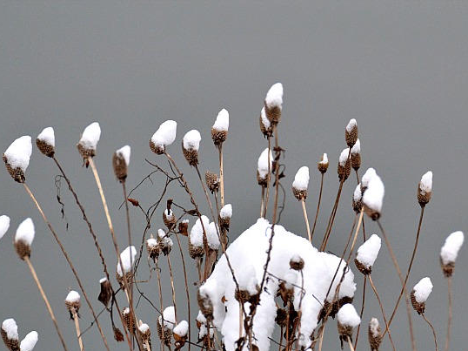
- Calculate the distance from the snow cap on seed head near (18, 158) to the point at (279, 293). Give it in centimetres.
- 21.9cm
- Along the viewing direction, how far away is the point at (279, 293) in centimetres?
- 80.4cm
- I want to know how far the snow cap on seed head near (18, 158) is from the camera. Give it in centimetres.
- 74.8cm
